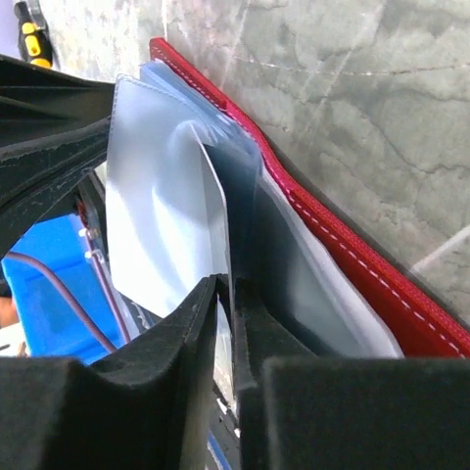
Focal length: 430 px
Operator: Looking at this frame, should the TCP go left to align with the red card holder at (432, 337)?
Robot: nope
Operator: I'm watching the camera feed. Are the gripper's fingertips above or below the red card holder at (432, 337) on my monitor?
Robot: above
